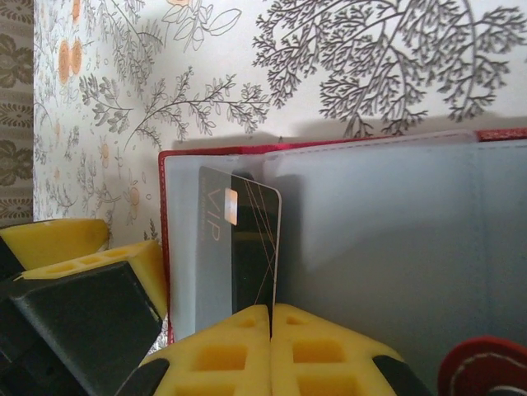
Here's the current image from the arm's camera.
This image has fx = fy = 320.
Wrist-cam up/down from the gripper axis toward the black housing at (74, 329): Down.
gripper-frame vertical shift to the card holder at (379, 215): Up by 1.3 in.
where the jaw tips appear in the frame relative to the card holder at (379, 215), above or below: Below.
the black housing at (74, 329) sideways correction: Left by 2.9 in.
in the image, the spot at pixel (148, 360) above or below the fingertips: Below.
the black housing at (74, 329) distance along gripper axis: 0.7 in.
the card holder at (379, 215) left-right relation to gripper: Right.
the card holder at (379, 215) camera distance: 3.2 in.
